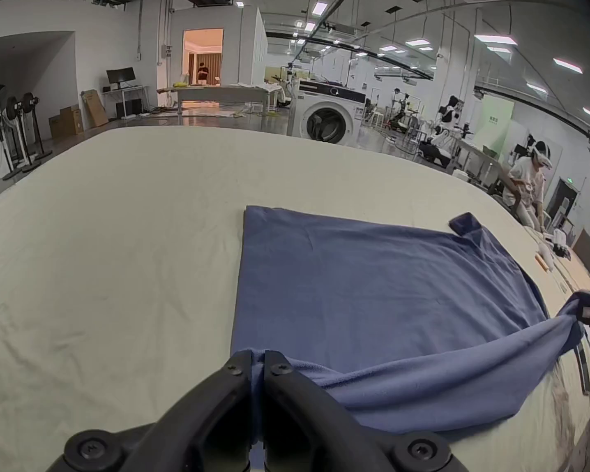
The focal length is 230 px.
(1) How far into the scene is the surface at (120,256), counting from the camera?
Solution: ~24.2 centimeters.
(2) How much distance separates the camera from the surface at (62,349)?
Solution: ~12.8 centimeters.
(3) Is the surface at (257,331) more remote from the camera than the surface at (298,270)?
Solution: No.
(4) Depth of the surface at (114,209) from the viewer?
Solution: ~31.8 centimeters.
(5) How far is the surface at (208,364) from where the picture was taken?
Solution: ~17.3 centimeters.
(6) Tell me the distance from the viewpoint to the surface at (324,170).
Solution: ~60.6 centimeters.
